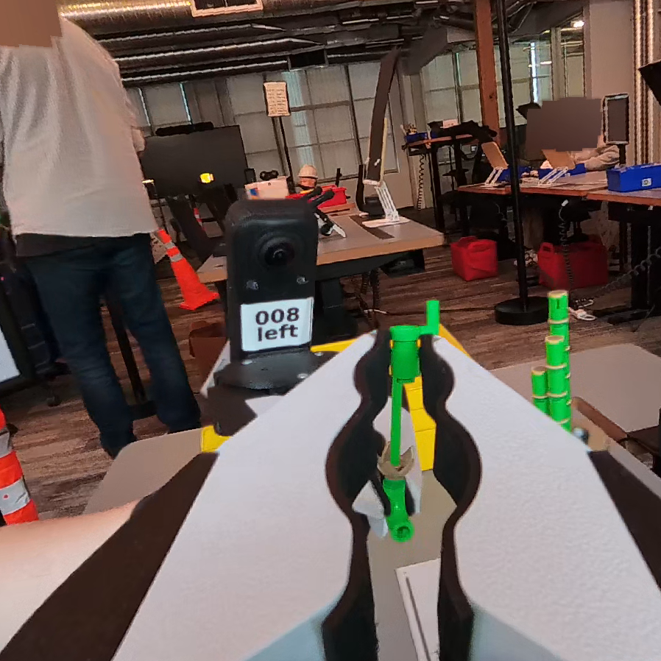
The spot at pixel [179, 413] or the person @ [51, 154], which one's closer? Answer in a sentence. Depth-wise, of the person @ [51, 154] and the spot at pixel [179, 413], the nearer is the person @ [51, 154].
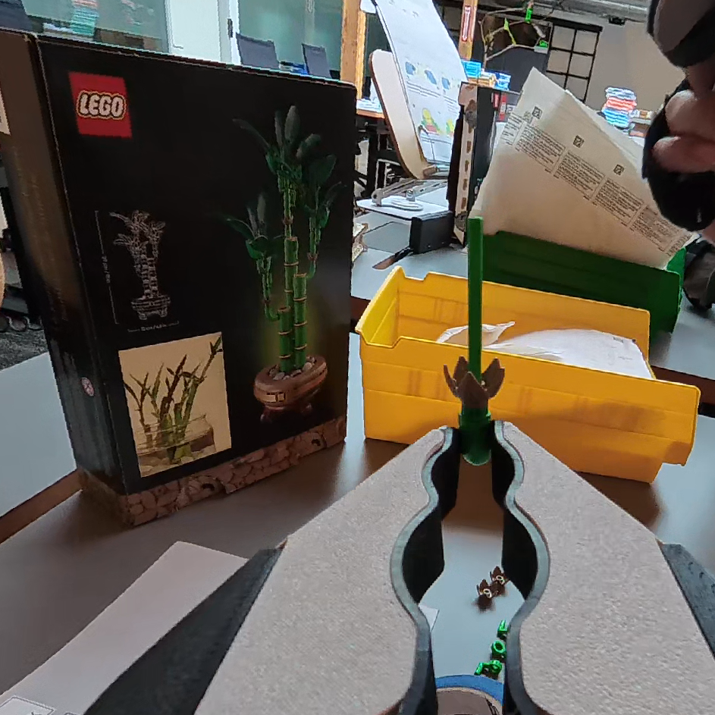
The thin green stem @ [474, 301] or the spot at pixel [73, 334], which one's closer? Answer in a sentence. Depth-wise, of the spot at pixel [73, 334] and the thin green stem @ [474, 301], the nearer is the thin green stem @ [474, 301].
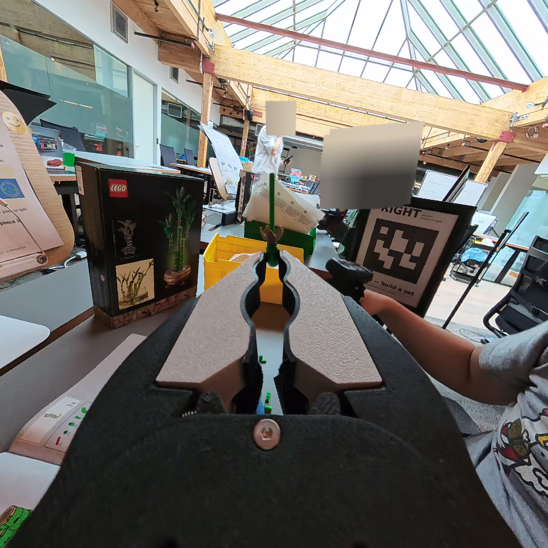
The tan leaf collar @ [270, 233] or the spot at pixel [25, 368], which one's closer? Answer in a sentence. Depth-wise, of the spot at pixel [25, 368] and the tan leaf collar @ [270, 233], the nearer is the tan leaf collar @ [270, 233].
